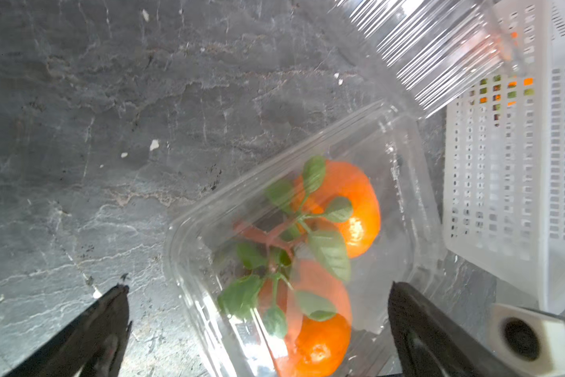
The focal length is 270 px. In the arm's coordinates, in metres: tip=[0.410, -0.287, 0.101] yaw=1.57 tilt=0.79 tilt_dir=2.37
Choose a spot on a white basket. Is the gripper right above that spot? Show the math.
White basket: pixel (515, 200)
Where the gripper would land: (182, 249)
Error right in the picture ≈ 0.319 m
Error up in the picture ≈ 0.015 m
Picture right, in the arm's axes = (cos(yaw), sin(yaw)) = (cos(1.57), sin(1.57)) = (0.001, 1.000)
Picture up, in the arm's axes = (-sin(yaw), cos(yaw)) = (-1.000, 0.001)
Move = error right * picture right + error up * picture up = 0.319 * (0.001, 1.000) + 0.015 * (-1.000, 0.001) = (-0.015, 0.319) m
New position = tip + move = (0.410, -0.287) + (-0.015, 0.319) = (0.395, 0.032) m
Distance to move = sqrt((-0.015)^2 + 0.319^2) = 0.319 m
Lined up (within 0.02 m)? 0.319 >= 0.02, so no
